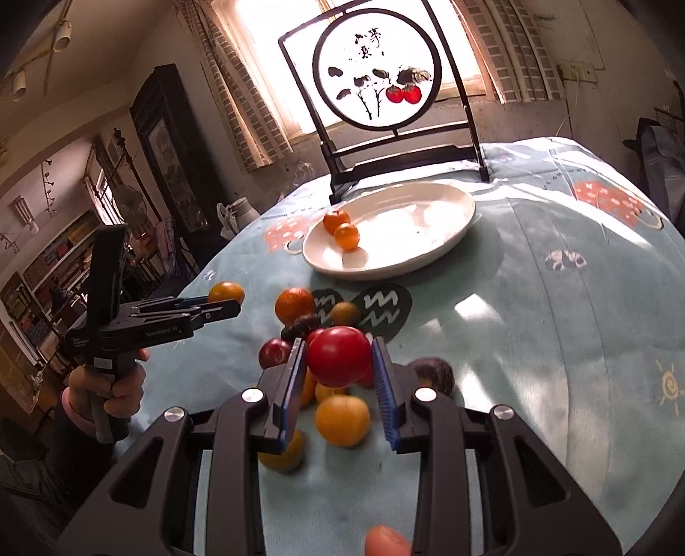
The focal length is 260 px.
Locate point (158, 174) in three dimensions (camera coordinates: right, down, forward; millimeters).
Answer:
(-1374, -792, 1533)

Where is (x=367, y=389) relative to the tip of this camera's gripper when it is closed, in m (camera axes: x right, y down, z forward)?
(0.021, 0.054, 0.072)

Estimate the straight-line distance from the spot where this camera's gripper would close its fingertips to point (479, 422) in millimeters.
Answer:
78

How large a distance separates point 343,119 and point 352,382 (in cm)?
60.4

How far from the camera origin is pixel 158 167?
149.4 cm

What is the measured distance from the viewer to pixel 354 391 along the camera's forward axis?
0.673 ft

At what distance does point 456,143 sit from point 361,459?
1185 mm

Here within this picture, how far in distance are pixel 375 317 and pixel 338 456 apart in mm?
143

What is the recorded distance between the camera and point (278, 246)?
0.505m

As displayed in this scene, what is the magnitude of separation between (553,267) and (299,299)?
10.71 inches

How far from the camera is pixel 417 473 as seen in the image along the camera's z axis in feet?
0.424

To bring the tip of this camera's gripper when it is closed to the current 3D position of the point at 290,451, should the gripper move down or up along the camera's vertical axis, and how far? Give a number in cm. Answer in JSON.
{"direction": "down", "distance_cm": 8.0}

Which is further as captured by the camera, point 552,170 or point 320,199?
point 320,199

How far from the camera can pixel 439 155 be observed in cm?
50.0

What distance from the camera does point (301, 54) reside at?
35.70 inches

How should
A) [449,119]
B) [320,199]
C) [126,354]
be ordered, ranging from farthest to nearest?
[449,119] → [320,199] → [126,354]

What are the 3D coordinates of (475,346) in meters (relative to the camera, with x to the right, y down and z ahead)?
(0.109, 0.054, 0.186)

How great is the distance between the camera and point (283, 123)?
4.061 ft

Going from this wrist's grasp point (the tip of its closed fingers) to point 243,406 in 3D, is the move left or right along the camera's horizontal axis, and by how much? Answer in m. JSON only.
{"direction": "left", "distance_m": 0.030}

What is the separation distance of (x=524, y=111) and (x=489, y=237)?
0.971 metres

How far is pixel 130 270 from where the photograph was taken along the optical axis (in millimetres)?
2962

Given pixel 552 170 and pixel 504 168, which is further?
pixel 504 168

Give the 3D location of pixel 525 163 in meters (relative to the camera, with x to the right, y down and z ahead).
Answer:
(0.383, -0.238, 0.404)

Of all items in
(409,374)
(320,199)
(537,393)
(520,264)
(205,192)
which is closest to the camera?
(409,374)

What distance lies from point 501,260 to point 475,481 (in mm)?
222

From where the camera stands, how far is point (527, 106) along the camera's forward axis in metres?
0.698
